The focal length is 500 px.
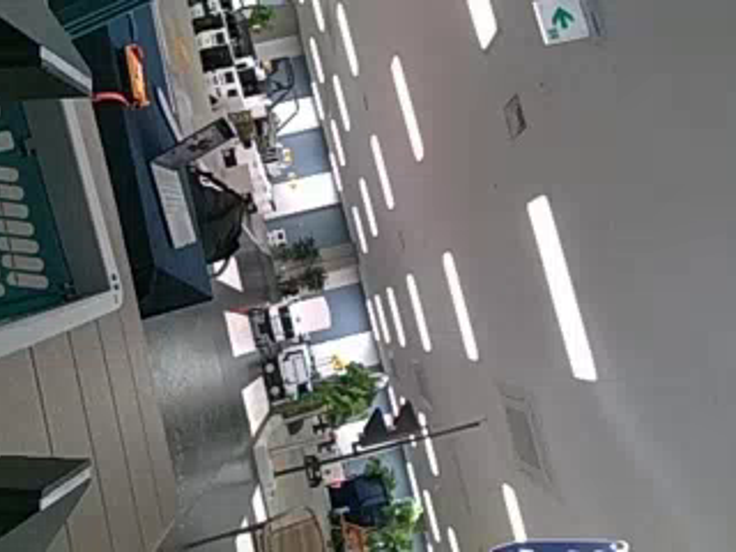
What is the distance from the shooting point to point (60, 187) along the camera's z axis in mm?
332

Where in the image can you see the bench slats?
(51, 426)

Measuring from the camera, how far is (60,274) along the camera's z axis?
338 millimetres

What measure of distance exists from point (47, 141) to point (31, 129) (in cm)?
1.3

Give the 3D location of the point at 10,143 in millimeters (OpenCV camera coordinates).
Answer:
(-250, -93, 329)

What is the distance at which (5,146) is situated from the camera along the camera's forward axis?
328 millimetres

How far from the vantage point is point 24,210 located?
1.089ft

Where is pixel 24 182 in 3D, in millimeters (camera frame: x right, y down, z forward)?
(-242, -66, 333)

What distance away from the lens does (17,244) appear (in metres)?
0.333

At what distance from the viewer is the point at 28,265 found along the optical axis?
33.5cm

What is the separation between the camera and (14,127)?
0.325m

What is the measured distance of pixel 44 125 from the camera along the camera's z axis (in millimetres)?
326
